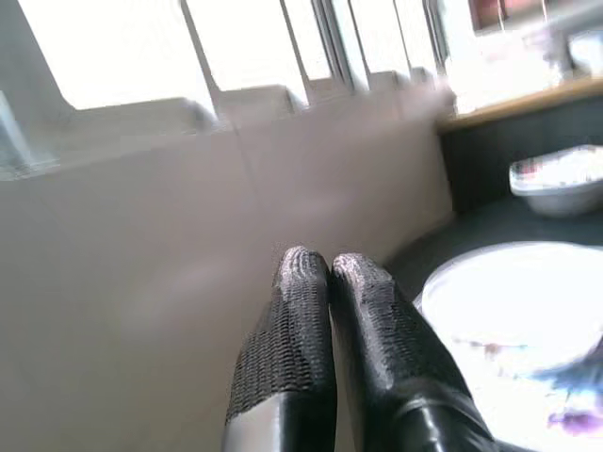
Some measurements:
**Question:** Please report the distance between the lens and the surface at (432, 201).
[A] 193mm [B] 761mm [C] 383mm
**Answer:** [B] 761mm

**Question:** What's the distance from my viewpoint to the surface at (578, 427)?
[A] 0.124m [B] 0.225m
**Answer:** [B] 0.225m

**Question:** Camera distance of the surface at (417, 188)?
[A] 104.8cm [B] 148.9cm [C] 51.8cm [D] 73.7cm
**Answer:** [D] 73.7cm

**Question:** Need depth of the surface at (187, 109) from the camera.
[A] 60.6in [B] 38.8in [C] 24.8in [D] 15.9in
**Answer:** [D] 15.9in

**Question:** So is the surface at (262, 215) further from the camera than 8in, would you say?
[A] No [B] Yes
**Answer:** [B] Yes

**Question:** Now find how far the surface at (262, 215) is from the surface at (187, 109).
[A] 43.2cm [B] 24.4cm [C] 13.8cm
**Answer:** [C] 13.8cm

